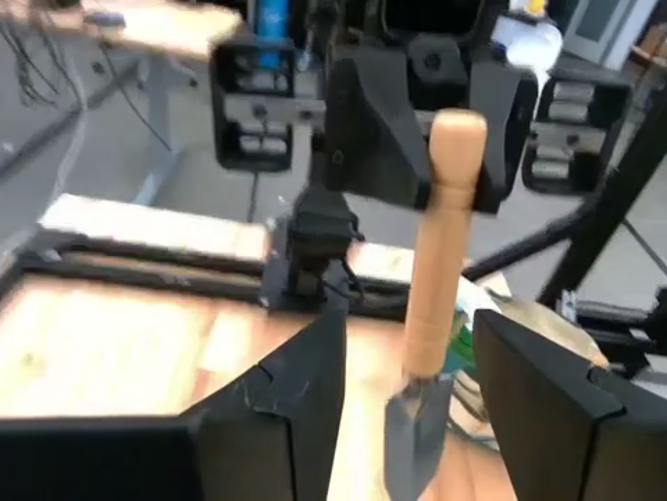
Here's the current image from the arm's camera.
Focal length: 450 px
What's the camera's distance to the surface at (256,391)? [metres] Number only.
0.067

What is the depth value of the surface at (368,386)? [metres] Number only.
0.567

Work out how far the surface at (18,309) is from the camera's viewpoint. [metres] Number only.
0.572

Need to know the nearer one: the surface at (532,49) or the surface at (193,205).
surface at (193,205)

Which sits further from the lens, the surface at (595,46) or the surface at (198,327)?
surface at (595,46)

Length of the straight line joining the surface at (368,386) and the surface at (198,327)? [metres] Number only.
0.232

